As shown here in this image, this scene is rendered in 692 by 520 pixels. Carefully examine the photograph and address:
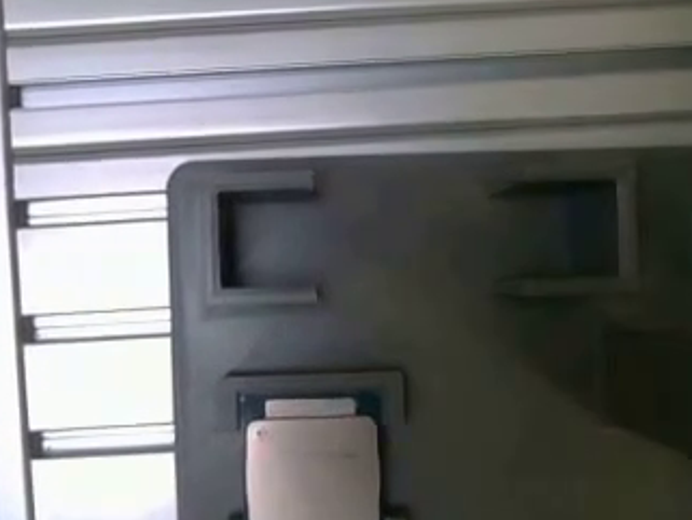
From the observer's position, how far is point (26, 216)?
0.283 m

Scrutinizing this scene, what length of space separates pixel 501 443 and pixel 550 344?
37mm

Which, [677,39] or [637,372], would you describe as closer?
[637,372]

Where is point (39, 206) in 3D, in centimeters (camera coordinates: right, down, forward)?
(-10.4, -1.8, 28.3)

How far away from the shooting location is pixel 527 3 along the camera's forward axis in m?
0.297

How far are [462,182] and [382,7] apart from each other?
65 mm

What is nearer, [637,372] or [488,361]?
[637,372]

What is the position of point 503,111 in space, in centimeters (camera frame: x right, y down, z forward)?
(5.3, -5.0, 29.4)

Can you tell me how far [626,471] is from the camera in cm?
28.8

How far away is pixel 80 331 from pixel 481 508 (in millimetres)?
148

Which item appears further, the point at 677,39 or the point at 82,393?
the point at 677,39

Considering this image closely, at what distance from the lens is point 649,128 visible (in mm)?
299

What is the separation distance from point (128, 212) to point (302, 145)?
63 mm

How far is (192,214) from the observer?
0.273 meters

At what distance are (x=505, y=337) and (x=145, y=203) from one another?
128mm

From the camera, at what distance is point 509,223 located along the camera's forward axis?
0.286 m

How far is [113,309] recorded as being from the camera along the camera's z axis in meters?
0.282

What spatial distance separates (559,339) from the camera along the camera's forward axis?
0.941ft

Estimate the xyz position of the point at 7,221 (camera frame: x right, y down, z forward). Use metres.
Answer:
(-0.114, -0.013, 0.279)

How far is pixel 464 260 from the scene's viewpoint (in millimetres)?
285

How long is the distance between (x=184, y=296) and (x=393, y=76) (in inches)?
4.03
